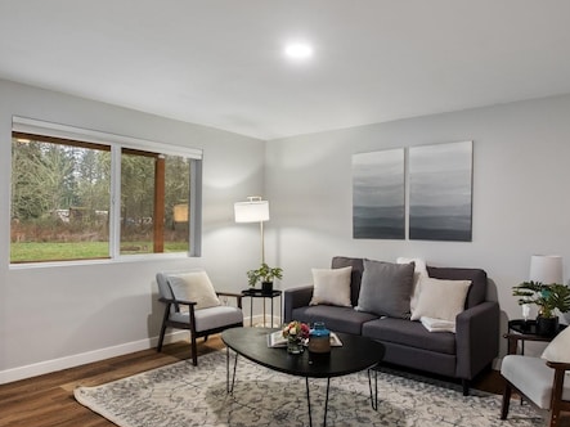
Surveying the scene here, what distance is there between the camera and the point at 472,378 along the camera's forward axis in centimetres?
352

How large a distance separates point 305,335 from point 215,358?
1.55 m

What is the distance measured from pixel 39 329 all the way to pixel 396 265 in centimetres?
311

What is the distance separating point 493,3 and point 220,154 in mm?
3547

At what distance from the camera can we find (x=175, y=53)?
316cm

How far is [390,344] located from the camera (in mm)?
3733

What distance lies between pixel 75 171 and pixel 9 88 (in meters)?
0.84

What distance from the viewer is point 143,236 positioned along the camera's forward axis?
482 centimetres

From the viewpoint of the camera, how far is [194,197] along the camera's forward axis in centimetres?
525

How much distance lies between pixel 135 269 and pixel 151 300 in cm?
36

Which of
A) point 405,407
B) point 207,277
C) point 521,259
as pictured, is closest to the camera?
point 405,407

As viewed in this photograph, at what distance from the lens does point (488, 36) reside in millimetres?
2759

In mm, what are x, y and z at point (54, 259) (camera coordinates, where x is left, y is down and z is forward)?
(2003, 401, 4177)

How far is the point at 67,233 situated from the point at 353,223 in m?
2.81

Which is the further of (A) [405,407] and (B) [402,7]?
(A) [405,407]

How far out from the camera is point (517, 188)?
3967 mm

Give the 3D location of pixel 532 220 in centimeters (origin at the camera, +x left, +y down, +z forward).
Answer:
(-211, 6, 388)

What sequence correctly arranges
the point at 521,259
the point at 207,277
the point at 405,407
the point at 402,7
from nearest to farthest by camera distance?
the point at 402,7 → the point at 405,407 → the point at 521,259 → the point at 207,277

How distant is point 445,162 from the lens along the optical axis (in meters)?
4.37

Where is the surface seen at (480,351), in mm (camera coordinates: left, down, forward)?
(-1506, 1064, 3500)

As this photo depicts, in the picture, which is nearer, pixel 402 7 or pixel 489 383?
pixel 402 7

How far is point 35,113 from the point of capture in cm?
395

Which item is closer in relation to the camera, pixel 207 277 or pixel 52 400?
pixel 52 400
